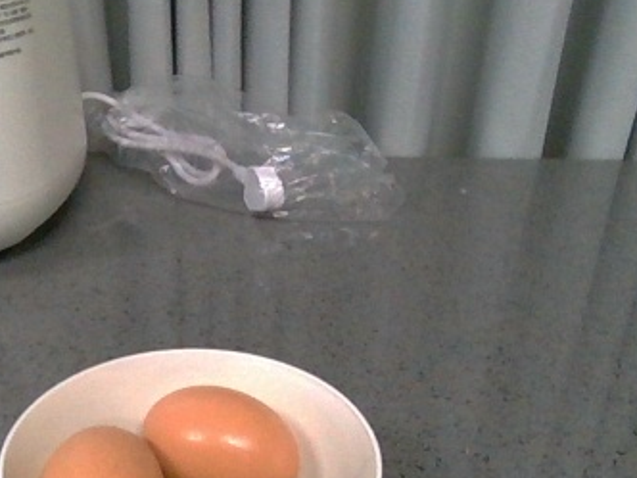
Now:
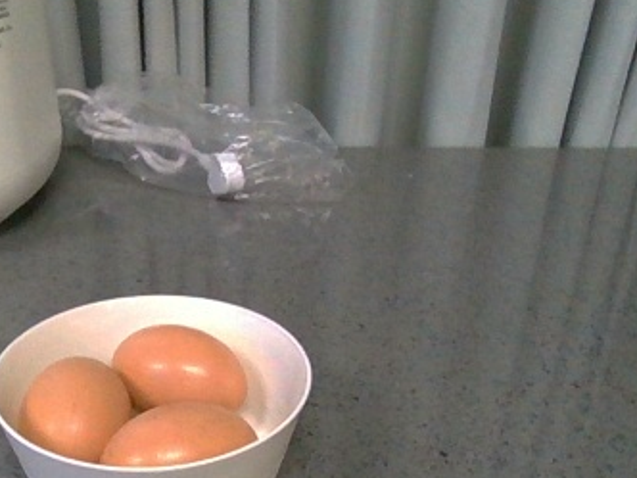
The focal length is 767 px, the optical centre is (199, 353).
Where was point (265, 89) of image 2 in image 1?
[305, 93]
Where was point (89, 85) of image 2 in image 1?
[116, 88]
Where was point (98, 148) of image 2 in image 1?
[125, 157]
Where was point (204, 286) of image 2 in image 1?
[242, 322]
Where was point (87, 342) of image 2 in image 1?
[113, 406]
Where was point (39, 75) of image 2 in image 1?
[62, 82]
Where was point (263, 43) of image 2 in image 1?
[304, 44]
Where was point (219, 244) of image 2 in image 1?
[258, 270]
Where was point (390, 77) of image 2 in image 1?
[440, 82]
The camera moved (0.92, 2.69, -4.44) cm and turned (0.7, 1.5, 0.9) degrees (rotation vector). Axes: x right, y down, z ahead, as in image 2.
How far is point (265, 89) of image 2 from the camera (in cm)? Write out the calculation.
Same point in image 1: (305, 93)
Lens distortion: small
Without the rotation = (305, 93) rotated by (-0.7, -1.5, -0.9) degrees = (280, 103)
Parallax in x = 280 - 265 = 15 px
Pixels from centre = 280 - 199 = 81 px
Depth = (focal length · move right - pixels from centre · move ahead) / parallax = (767 · 0.92 - 81 · (-4.44)) / 15 = (705.64 - (-359.64)) / 15 = 1065.28 / 15 = 71.0 cm
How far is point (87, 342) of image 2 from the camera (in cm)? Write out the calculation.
Same point in image 1: (113, 406)
Lens distortion: small
Without the rotation = (113, 406) rotated by (-0.7, -1.5, -0.9) degrees = (93, 417)
Parallax in y = 417 - 342 = 75 px
Pixels from centre = 417 - 353 = 64 px
Depth = (focal length · move down - pixels from centre · move ahead) / parallax = (767 · 2.69 - 64 · (-4.44)) / 75 = (2063.23 - (-284.16)) / 75 = 2347.39 / 75 = 31.3 cm
